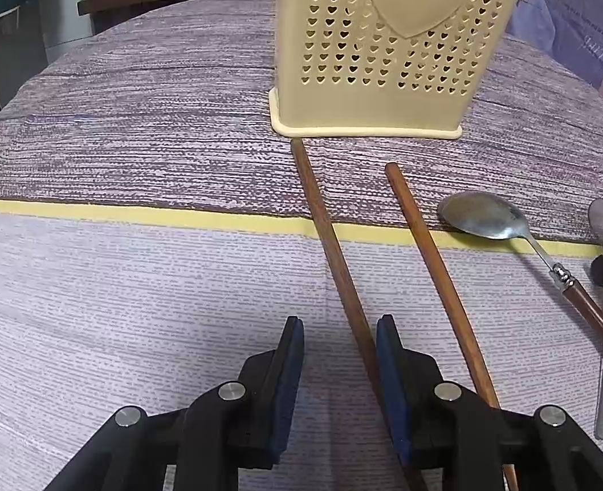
- farther-by the spot at (x=258, y=180) vs the spot at (x=327, y=431) (centimetres): 7.2
- depth at the spot at (x=501, y=28) (centimetres): 15.0
- the spot at (x=407, y=136) z distance from camera (centimetres): 21.3
- proximity winner the spot at (x=271, y=74) vs the spot at (x=395, y=155): spot at (x=395, y=155)
